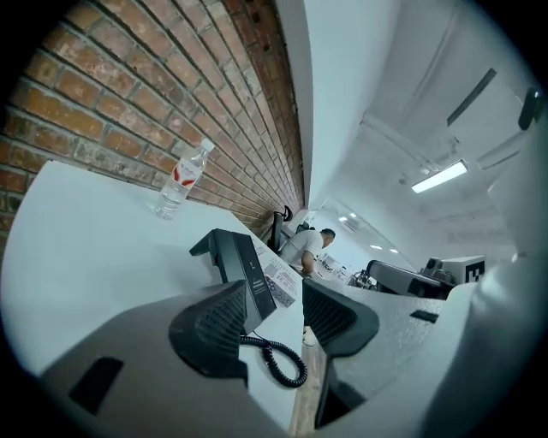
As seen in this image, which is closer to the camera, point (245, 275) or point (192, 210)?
point (245, 275)

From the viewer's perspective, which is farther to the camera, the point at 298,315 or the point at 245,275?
the point at 298,315

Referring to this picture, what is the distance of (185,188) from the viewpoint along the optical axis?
0.895 feet

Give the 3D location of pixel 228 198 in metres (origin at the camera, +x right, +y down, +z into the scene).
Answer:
(-0.271, -0.113, 0.711)

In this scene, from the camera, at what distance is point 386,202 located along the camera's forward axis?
2.63 meters

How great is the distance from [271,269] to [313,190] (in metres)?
1.79

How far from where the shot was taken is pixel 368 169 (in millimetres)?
2688

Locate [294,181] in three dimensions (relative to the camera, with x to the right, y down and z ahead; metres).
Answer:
(0.225, -0.430, 1.469)

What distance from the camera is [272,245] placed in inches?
51.18

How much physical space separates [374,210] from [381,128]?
205.8cm

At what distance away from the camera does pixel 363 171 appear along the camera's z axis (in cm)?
276.7

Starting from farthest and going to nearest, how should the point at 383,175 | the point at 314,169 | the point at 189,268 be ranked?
1. the point at 383,175
2. the point at 314,169
3. the point at 189,268

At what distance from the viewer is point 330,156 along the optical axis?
1440 millimetres

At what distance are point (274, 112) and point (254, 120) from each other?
12.9 cm

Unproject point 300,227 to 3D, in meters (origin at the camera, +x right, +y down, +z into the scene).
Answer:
(0.664, 0.233, 3.474)

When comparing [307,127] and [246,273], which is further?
[307,127]

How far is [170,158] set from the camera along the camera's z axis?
1.059 feet

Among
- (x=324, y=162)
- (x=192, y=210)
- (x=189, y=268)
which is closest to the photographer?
(x=189, y=268)

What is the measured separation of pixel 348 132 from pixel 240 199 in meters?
1.62

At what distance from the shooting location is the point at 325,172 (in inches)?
71.22

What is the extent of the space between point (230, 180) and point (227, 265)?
52.3 cm

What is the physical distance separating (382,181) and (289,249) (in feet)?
9.85

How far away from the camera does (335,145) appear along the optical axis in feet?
4.03
